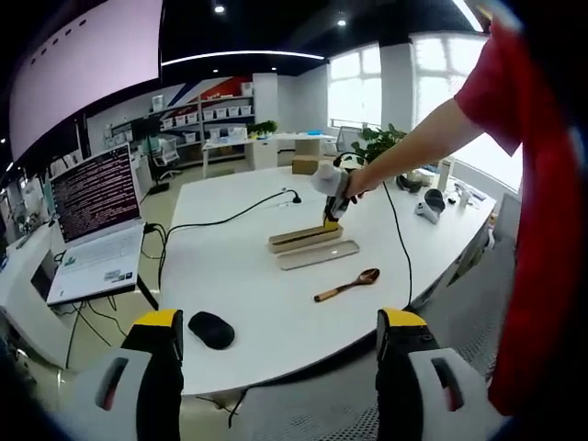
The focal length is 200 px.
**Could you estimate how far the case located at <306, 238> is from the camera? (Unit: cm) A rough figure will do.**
Maybe 58 cm.

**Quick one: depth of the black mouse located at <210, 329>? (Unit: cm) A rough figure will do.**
That's 31 cm.

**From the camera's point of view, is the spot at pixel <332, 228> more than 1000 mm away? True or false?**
False.

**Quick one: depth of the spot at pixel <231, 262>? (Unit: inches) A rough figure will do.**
The depth is 20 in.

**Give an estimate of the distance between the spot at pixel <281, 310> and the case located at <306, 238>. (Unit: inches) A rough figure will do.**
10 in

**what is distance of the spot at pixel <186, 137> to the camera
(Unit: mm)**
Approximately 3774 mm.

